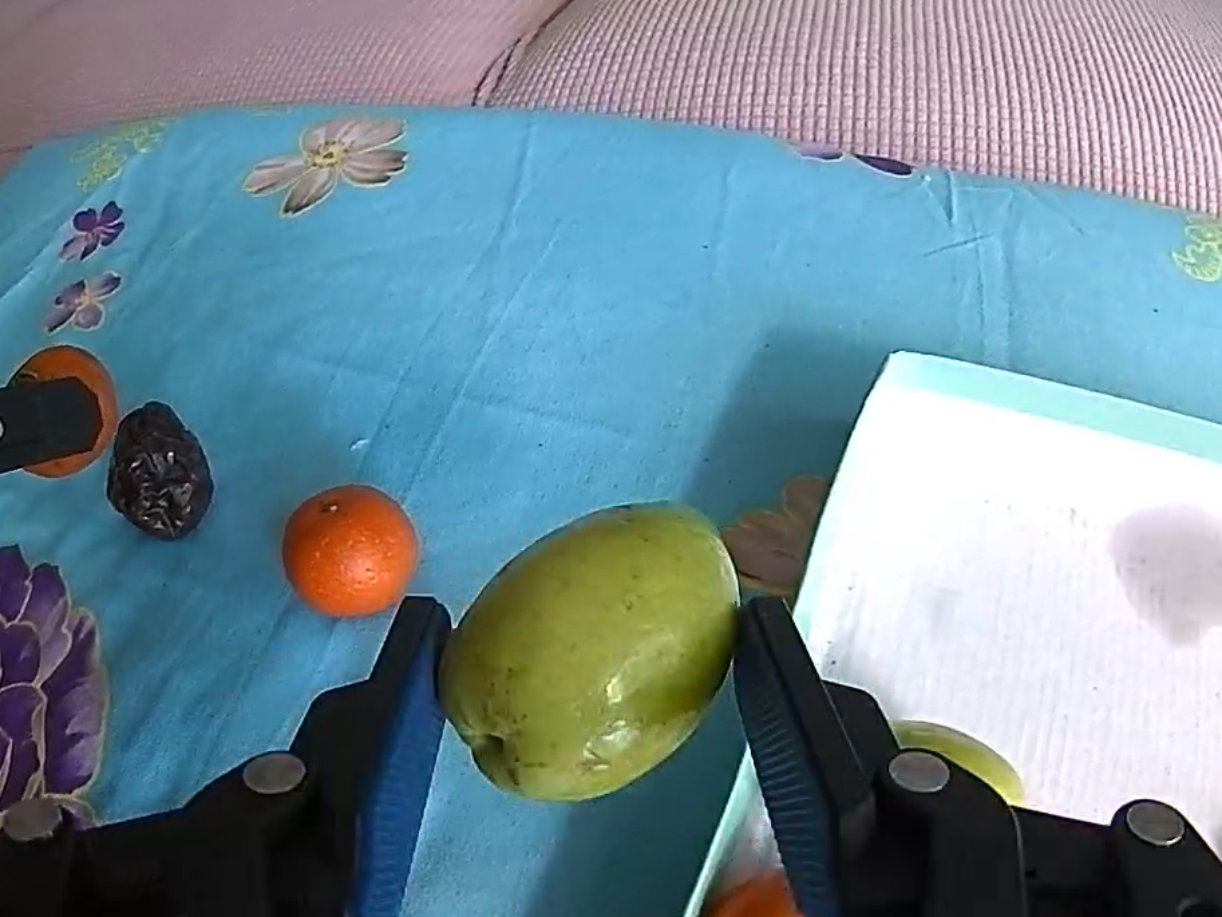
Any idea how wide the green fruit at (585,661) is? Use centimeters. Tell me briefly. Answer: The green fruit at (585,661) is roughly 5 centimeters across.
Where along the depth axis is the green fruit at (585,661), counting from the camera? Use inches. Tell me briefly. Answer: Measured from the camera, the green fruit at (585,661) is 4 inches away.
